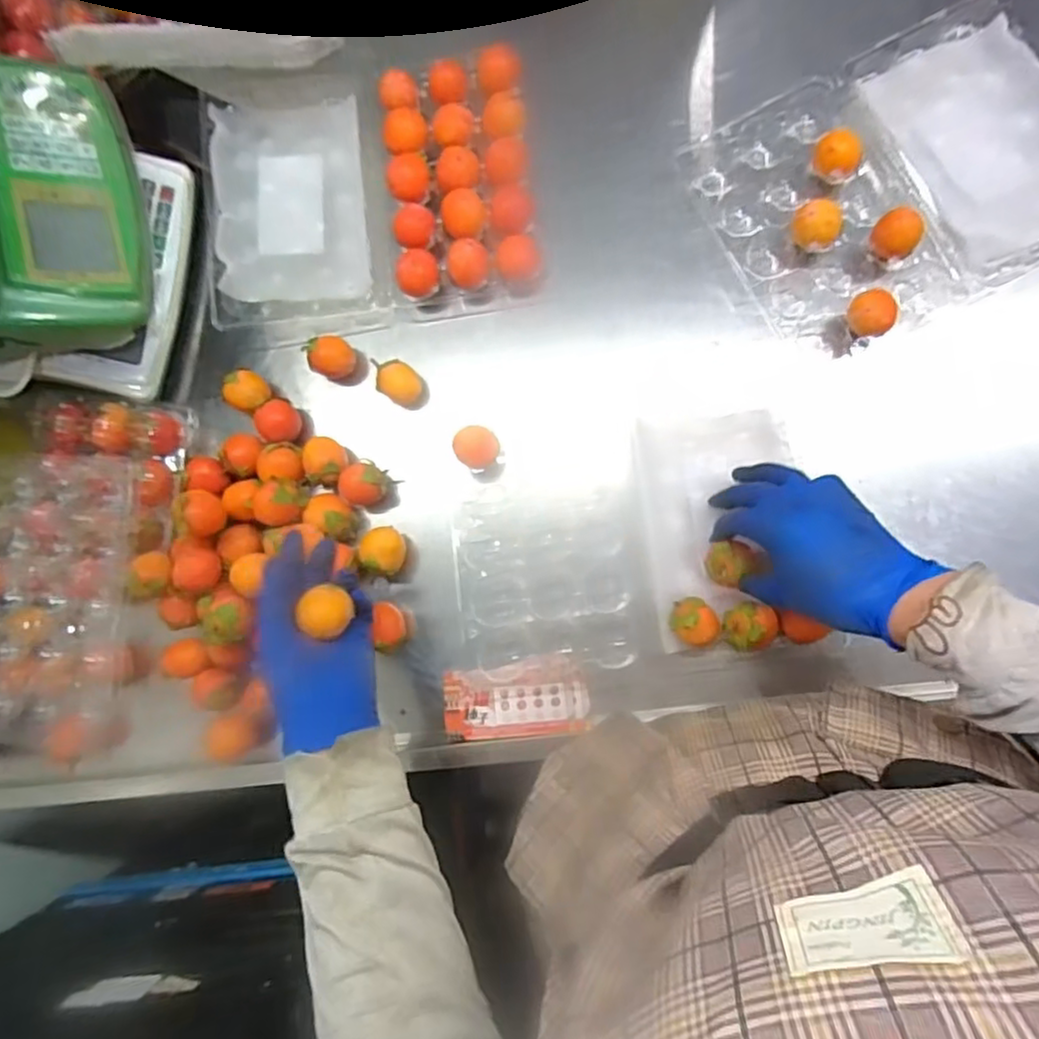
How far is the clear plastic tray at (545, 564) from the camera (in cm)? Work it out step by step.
Edge pixels: (505, 479), (505, 665)
Actual span ≈ 15.7 cm
Span in the image = 665 - 479 = 186 px
Focal length ≈ 640 px
Distance from the camera = focal length · actual span / span in the image = 640 · 15.7 / 186 = 54.0 cm
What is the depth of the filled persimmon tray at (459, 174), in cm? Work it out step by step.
Edge pixels: (445, 58), (471, 297)
Actual span ≈ 22.6 cm
Span in the image = √((471 - 445)² + (297 - 58)²) = 240 px
Distance from the camera = focal length · actual span / span in the image = 640 · 22.6 / 240 = 60.3 cm
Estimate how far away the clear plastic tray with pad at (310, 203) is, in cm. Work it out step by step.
Edge pixels: (288, 103), (288, 343)
Actual span ≈ 22.5 cm
Span in the image = 343 - 103 = 240 px
Distance from the camera = focal length · actual span / span in the image = 640 · 22.5 / 240 = 60.0 cm
